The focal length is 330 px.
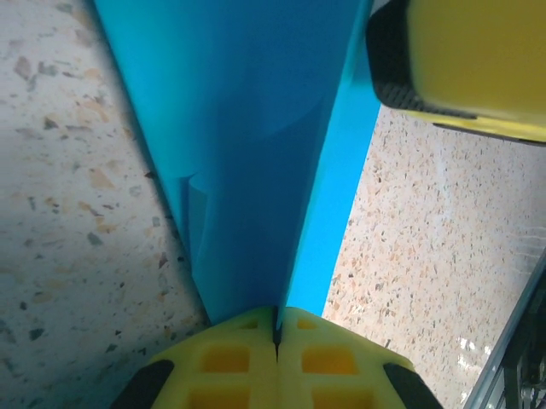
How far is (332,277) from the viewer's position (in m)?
0.117

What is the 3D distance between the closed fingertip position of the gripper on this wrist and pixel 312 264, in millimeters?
24

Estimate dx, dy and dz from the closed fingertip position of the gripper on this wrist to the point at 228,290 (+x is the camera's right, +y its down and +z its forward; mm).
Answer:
(-12, -13, -10)

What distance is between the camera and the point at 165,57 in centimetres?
6.8

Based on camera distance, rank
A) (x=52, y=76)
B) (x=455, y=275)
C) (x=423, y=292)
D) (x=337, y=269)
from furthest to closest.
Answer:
(x=455, y=275), (x=423, y=292), (x=337, y=269), (x=52, y=76)

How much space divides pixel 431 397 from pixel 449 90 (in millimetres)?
47

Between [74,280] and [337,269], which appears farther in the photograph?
[337,269]

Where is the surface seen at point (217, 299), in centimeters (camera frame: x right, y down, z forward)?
(-1.4, 2.4, 8.3)

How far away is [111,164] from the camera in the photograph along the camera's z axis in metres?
0.068

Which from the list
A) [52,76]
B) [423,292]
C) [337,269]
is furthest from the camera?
[423,292]

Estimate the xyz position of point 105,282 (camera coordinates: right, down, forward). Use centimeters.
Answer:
(-3.4, 1.6, 6.8)

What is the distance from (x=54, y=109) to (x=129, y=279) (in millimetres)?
36

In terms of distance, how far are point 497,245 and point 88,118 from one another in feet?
0.931

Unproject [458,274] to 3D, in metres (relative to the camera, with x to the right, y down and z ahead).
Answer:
(0.112, 0.043, 0.199)

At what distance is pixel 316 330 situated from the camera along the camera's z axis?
0.076 meters

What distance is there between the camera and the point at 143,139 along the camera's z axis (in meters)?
0.072

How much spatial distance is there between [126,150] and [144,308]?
35mm

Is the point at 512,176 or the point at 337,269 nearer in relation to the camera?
the point at 337,269

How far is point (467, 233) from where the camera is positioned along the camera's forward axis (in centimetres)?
20.7

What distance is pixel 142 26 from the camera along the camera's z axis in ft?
0.215

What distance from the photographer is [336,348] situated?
0.228 feet

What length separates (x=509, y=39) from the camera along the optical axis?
3.8 centimetres

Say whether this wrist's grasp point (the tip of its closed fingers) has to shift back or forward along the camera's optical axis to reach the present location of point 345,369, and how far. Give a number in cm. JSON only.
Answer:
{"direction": "back", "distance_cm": 2.3}

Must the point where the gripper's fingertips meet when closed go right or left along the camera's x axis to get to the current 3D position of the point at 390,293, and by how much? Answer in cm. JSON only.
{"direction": "right", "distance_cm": 5.0}

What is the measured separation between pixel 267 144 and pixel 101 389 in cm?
6.3

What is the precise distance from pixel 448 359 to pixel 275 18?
0.206 m

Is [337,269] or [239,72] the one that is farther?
[337,269]
